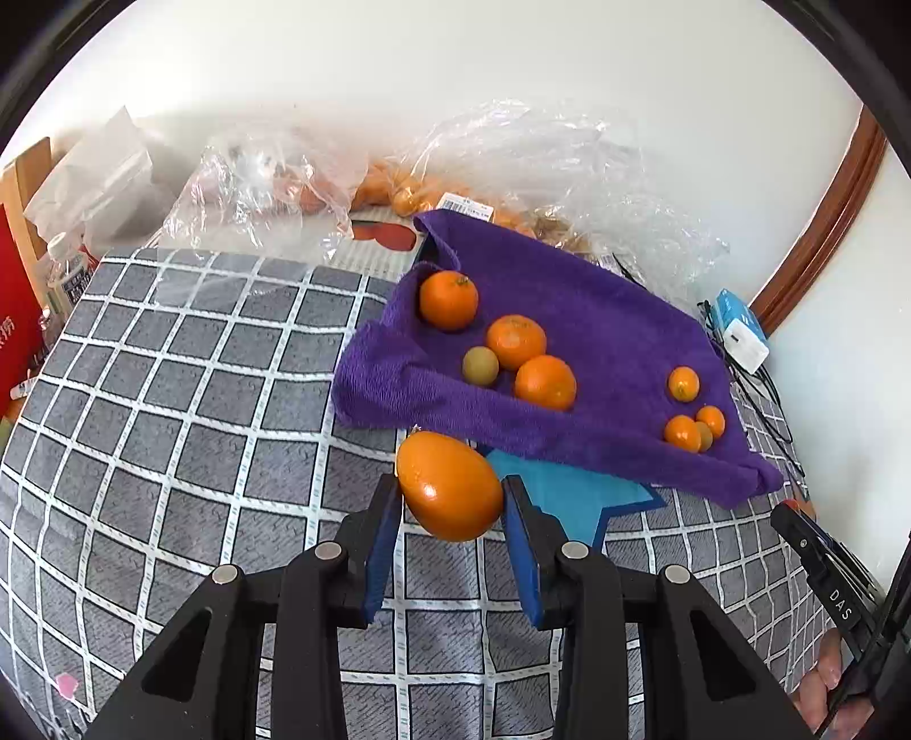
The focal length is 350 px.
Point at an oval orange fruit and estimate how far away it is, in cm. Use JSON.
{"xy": [450, 489], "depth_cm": 10.2}
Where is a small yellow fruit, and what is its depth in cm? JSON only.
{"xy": [479, 363], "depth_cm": 21.0}
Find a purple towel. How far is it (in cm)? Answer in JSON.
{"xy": [621, 340], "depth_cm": 30.7}
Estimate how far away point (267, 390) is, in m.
0.18
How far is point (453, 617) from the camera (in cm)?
14.0
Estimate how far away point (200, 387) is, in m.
0.17
